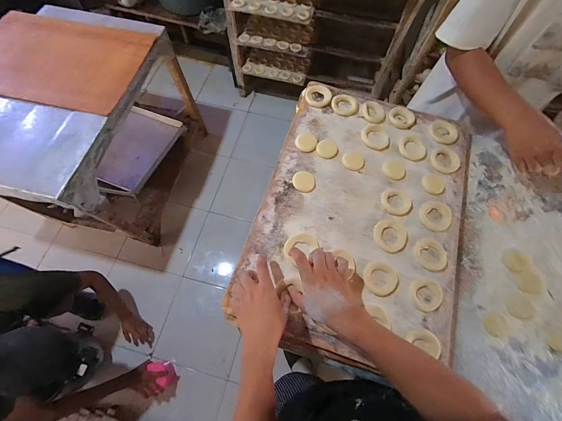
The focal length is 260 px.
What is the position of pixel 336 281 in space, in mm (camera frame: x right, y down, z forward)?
(94, 121, 445)

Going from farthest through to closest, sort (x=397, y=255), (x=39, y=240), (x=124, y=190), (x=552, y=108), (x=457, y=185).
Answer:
(x=39, y=240) → (x=124, y=190) → (x=552, y=108) → (x=457, y=185) → (x=397, y=255)

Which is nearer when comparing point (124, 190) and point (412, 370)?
point (412, 370)

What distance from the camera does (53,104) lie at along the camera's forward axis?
96.6 cm

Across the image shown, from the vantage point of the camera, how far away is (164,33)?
1.138 meters

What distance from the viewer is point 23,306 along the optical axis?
0.980 meters

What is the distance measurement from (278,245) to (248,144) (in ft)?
4.295

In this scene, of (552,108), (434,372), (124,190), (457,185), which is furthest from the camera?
(124,190)

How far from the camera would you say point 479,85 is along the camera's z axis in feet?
2.045

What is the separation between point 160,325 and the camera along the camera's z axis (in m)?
1.383

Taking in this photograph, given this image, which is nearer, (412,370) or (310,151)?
(412,370)

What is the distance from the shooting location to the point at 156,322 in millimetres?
1385

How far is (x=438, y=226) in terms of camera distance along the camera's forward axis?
565 millimetres

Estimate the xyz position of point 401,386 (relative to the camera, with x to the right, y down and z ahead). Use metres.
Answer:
(0.172, 0.250, 0.371)

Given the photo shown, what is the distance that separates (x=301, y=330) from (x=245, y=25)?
5.704 feet

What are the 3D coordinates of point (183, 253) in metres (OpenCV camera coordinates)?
(-0.569, 0.248, 1.511)

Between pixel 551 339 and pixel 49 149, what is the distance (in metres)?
1.468

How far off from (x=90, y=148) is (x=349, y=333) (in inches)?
38.76

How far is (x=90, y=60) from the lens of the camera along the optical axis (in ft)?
3.415

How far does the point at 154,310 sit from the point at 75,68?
1.167 metres

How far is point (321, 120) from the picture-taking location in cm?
66.3

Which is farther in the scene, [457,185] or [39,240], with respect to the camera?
[39,240]

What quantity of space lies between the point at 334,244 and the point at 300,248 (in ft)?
0.239
